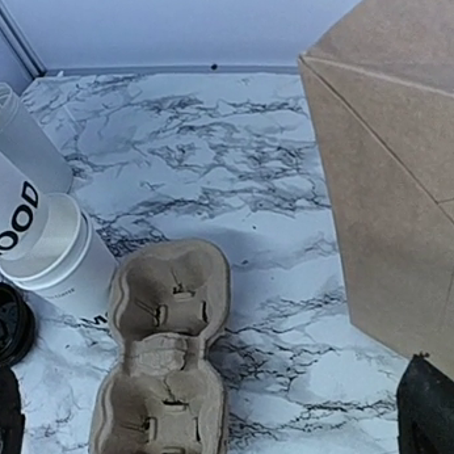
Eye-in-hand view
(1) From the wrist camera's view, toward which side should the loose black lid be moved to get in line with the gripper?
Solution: right
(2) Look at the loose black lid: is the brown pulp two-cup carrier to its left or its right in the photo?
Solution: right
